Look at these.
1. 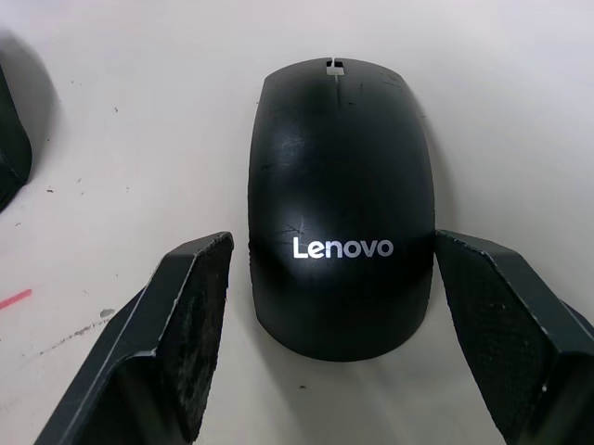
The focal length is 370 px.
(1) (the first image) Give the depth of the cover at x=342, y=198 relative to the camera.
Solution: The camera is 9.6 centimetres from the cover at x=342, y=198.
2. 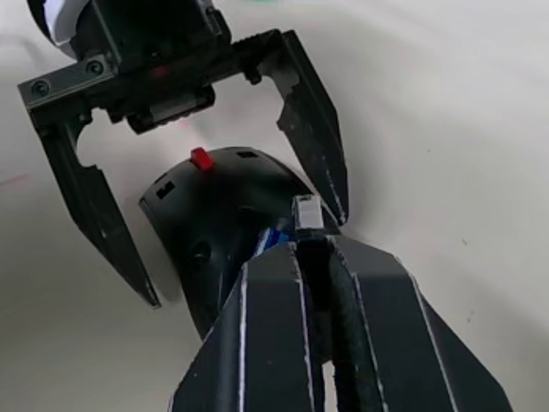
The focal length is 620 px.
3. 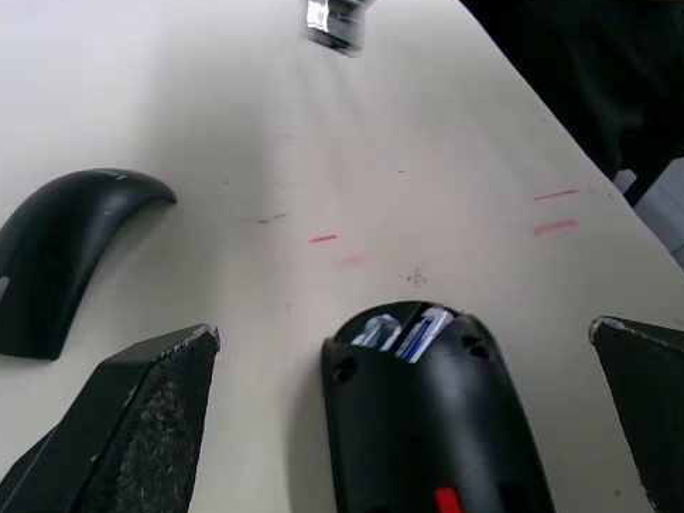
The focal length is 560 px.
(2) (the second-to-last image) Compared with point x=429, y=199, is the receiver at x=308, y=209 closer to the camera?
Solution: Yes.
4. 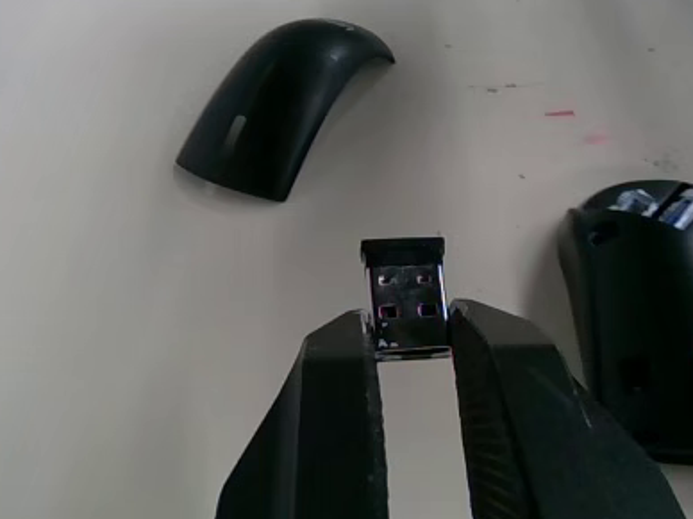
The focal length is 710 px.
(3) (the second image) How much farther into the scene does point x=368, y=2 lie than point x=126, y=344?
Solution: I'd say 16.3 centimetres.
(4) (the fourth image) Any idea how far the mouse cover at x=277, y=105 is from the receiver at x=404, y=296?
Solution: approx 19.3 centimetres
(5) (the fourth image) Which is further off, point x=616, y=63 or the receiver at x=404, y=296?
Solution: Point x=616, y=63.
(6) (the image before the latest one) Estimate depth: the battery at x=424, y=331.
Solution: It's roughly 18.0 centimetres from the lens.
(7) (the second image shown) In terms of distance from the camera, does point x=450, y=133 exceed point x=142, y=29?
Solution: Yes.
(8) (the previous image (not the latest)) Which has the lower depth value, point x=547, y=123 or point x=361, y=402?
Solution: Point x=361, y=402 is closer to the camera.
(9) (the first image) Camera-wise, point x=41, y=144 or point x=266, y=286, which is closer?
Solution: Point x=266, y=286, it seems.
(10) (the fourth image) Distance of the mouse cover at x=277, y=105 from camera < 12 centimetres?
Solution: No.
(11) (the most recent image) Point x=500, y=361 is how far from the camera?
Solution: Somewhere near 7.7 centimetres.
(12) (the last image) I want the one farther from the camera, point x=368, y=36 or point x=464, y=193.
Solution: Point x=368, y=36 is further away.
